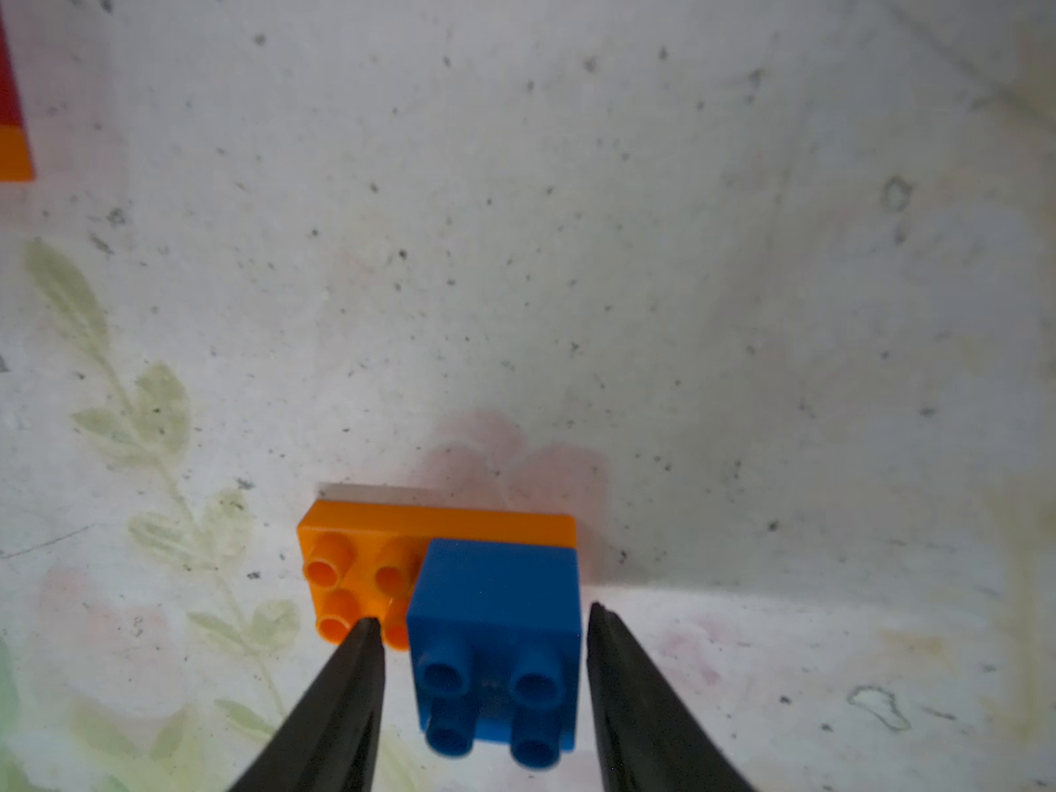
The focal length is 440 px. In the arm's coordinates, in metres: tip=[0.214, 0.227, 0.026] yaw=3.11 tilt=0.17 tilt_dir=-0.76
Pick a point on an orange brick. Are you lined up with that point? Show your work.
Orange brick: pixel (362, 542)
Going straight down, the gripper lands at: (484, 640)
Gap right in the image ~ -0.029 m
Gap up in the image ~ 0.014 m
Image right, in the arm's axes = (cos(yaw), sin(yaw)) = (cos(3.11), sin(3.11)) = (-1.000, 0.032)
Image up, in the arm's axes = (-sin(yaw), cos(yaw)) = (-0.032, -1.000)
Move = gap right * image right + gap up * image up = -0.029 * (-1.000, 0.032) + 0.014 * (-0.032, -1.000) = (0.029, -0.015) m
Target = tip + move = (0.214, 0.227) + (0.029, -0.015) = (0.243, 0.212) m
Distance to move = sqrt(0.029**2 + (-0.015)**2) = 0.033 m
Lined up (within 0.02 m)? 0.033 >= 0.02, so no
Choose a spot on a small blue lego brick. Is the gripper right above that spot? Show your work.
Small blue lego brick: pixel (494, 608)
Going straight down, the gripper lands at: (484, 640)
Gap right in the image ~ 0.003 m
Gap up in the image ~ 0.014 m
Image right, in the arm's axes = (cos(yaw), sin(yaw)) = (cos(3.11), sin(3.11)) = (-1.000, 0.032)
Image up, in the arm's axes = (-sin(yaw), cos(yaw)) = (-0.032, -1.000)
Move = gap right * image right + gap up * image up = 0.003 * (-1.000, 0.032) + 0.014 * (-0.032, -1.000) = (-0.003, -0.014) m
Target = tip + move = (0.214, 0.227) + (-0.003, -0.014) = (0.211, 0.213) m
Distance to move = sqrt((-0.003)**2 + (-0.014)**2) = 0.014 m
Lined up (within 0.02 m)? 0.014 < 0.02, so yes
